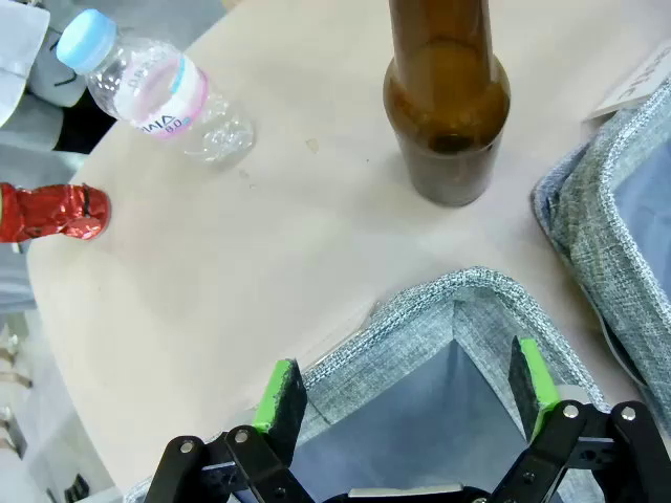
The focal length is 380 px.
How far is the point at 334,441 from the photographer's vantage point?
0.768 ft

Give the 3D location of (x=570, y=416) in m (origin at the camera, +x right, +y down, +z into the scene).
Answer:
(0.062, 0.042, 0.081)

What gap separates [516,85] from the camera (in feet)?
0.769

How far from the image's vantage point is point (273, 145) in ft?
0.927

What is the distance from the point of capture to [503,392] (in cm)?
21.1

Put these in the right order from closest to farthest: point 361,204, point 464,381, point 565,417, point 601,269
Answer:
point 565,417, point 601,269, point 464,381, point 361,204

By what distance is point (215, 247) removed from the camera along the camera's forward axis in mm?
288

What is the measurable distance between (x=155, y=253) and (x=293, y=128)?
15.8 cm

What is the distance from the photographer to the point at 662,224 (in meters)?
0.187

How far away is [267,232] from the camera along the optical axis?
276 mm

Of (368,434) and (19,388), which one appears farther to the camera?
(19,388)

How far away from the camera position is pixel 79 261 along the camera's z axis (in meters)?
0.338

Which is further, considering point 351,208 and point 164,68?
point 351,208

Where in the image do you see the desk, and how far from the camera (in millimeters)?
[262,241], 277 millimeters

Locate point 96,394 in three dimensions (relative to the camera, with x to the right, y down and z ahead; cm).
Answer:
(-24.4, 13.9, 31.6)

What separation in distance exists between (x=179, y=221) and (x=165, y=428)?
18.2 centimetres

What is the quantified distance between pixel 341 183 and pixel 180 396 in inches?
8.49

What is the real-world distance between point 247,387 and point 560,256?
0.237 metres

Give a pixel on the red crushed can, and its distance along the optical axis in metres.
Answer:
(53, 212), 0.273 metres
